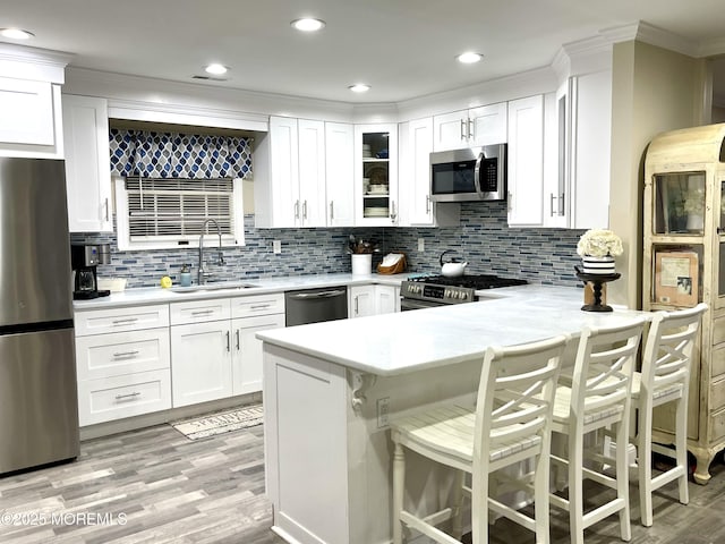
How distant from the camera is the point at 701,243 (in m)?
3.21

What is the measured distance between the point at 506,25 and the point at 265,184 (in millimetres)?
2526

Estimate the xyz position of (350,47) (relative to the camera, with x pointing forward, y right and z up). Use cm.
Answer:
(360, -7, 129)

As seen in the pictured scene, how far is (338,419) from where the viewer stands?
2348 millimetres

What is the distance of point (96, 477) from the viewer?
345 cm

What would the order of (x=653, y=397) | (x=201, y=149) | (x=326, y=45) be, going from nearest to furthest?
(x=653, y=397), (x=326, y=45), (x=201, y=149)

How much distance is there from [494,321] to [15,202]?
260 centimetres

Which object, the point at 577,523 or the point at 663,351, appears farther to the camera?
the point at 663,351

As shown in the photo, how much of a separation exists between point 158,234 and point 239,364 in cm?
124

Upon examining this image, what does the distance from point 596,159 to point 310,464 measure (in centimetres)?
240

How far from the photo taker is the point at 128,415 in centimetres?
415

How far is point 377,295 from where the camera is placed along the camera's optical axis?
5.23 metres

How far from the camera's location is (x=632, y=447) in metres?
3.57

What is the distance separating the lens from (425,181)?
16.9 ft

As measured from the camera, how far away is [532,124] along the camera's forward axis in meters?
4.31

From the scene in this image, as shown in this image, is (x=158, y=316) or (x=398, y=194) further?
(x=398, y=194)

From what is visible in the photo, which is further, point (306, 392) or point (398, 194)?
point (398, 194)

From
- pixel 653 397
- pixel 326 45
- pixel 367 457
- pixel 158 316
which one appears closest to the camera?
pixel 367 457

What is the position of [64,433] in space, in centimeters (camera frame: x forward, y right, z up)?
(364, -174, -94)

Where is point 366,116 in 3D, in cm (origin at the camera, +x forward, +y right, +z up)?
(542, 3, 135)

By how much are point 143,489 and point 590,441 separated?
2360 mm

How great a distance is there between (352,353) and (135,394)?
2.44 m

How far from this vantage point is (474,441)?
2111 mm
